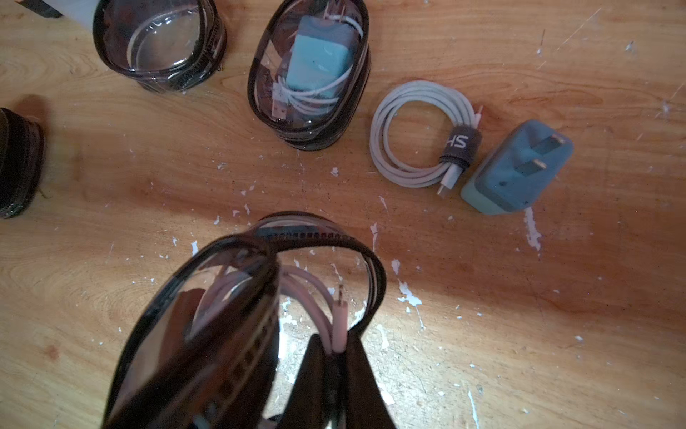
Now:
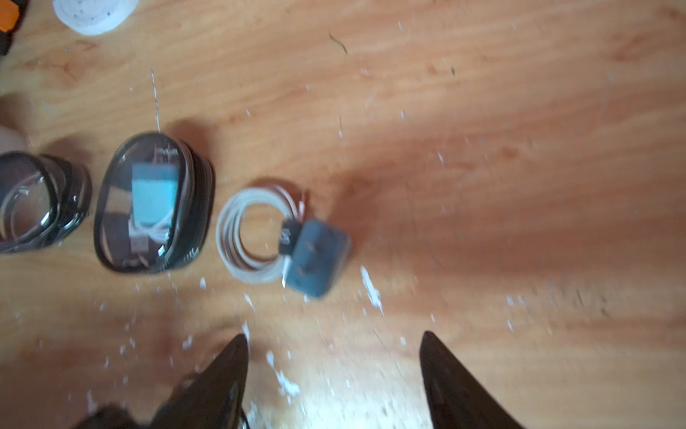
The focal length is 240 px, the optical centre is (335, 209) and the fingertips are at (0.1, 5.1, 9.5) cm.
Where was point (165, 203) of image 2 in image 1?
[331, 70]
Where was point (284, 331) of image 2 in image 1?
[417, 244]
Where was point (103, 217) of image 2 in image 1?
[259, 64]
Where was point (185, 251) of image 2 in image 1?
[332, 132]
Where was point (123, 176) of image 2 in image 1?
[285, 29]
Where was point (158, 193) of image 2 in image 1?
[325, 56]
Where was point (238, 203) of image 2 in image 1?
[401, 97]
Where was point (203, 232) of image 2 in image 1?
[349, 119]
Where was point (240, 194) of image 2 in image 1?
[408, 87]
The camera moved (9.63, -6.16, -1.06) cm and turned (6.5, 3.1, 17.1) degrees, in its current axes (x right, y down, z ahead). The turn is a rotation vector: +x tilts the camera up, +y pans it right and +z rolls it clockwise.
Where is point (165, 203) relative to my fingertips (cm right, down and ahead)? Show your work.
Match in image 1: (331, 70)
Lens distortion: small
Corrected for the turn = (331, 70) rotated by (-6.5, -3.1, -17.1) degrees = (284, 112)
Disparity in x = 284 - 165 = 119 px
Pixels from centre = 284 - 335 = -51 px
Depth = (focal length · move right - pixels from centre · move ahead) / disparity = (240 · 9.63 - (-51) · (-1.06)) / 119 = (2311.2 - 54.06) / 119 = 2257.14 / 119 = 19.0 cm
Right of the camera = (x - centre x) · depth / focal length = (165 - 335) · 19.0 / 240 = -13.5 cm
Down from the camera = (y - centre y) · depth / focal length = (203 - 209) · 19.0 / 240 = -0.5 cm
From the fingertips = (right, down, depth) - fingertips = (-13.5, -0.5, 19.0) - (0.1, 5.1, 9.5) = (-13.6, -5.6, 9.5) cm
Between the fingers? no
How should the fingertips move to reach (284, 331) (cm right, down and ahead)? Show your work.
Match in image 1: (417, 244)
Lens distortion: small
Corrected for the turn = (417, 244) rotated by (-6.5, -3.1, -17.1) degrees = (415, 247)
Disparity in x = 415 - 284 = 131 px
Pixels from centre = 415 - 335 = 80 px
Depth = (focal length · move right - pixels from centre · move ahead) / disparity = (240 · 9.63 - 80 · (-1.06)) / 131 = (2311.2 - (-84.8)) / 131 = 2396 / 131 = 18.3 cm
Right of the camera ≈ -3.9 cm
Down from the camera ≈ 8.6 cm
From the fingertips = (right, down, depth) - fingertips = (-3.9, 8.6, 18.3) - (0.1, 5.1, 9.5) = (-4.0, 3.5, 8.8) cm
Between the fingers? no
